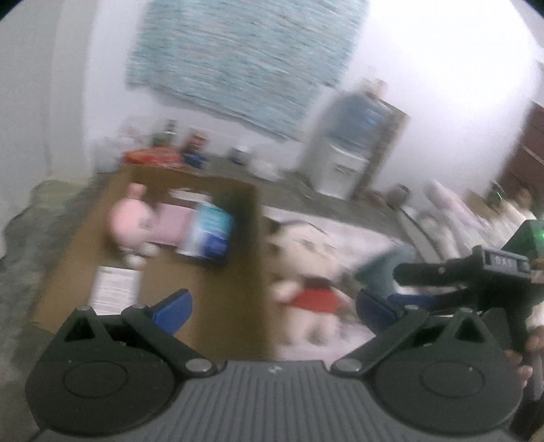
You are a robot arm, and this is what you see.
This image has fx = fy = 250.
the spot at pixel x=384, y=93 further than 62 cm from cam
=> yes
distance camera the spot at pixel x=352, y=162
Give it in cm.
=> ~165.0 cm
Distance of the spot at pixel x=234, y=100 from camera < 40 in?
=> no
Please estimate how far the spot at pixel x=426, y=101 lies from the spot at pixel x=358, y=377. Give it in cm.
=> ~216.6 cm
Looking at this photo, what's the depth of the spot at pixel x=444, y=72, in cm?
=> ~138.4 cm
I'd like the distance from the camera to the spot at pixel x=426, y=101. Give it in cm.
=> ~154.7 cm
